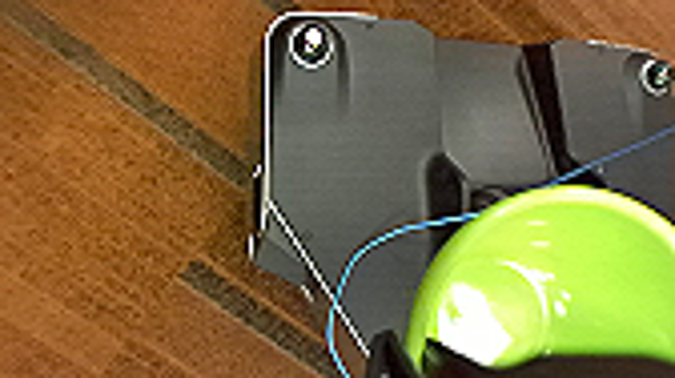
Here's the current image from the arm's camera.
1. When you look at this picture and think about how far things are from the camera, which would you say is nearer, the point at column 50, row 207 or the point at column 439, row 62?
The point at column 439, row 62.
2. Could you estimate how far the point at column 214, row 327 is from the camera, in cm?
Approximately 67.2 cm.
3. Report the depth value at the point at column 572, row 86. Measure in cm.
Approximately 55.5 cm.
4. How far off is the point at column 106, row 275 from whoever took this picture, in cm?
Approximately 64.6 cm.
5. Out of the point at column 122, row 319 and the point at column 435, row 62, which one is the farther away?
The point at column 122, row 319.
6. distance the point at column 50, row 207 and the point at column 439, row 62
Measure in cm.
Approximately 69.2 cm.
